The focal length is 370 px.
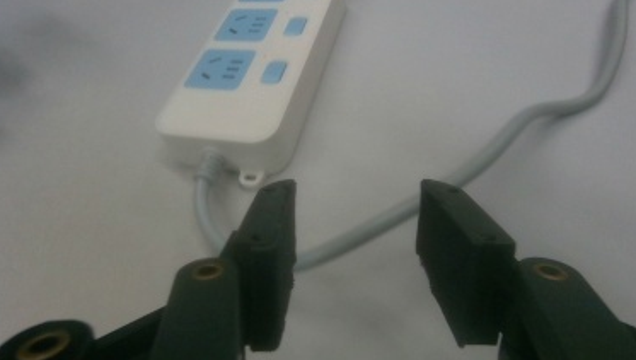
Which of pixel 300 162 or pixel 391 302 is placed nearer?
pixel 391 302

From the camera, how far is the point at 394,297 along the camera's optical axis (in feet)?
0.512

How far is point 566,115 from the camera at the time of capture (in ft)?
0.639

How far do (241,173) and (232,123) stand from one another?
0.027m

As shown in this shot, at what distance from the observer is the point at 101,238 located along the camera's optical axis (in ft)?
0.643

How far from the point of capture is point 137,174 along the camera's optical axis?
0.714 ft

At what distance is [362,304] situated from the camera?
15.7 centimetres

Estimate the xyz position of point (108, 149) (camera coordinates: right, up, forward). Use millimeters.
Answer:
(-131, 19, 233)

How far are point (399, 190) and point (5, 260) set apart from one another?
20.9cm

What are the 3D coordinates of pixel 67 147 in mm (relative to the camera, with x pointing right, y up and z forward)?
(-161, 21, 240)

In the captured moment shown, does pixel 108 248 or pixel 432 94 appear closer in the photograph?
pixel 108 248

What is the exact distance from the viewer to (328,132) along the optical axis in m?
0.214

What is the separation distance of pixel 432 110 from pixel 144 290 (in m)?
0.178

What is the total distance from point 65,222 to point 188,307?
186 mm

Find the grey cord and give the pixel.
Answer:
(514,130)

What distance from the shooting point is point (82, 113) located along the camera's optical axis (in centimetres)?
25.7

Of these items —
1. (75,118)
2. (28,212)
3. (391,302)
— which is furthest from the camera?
(75,118)

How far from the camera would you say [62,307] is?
0.176m
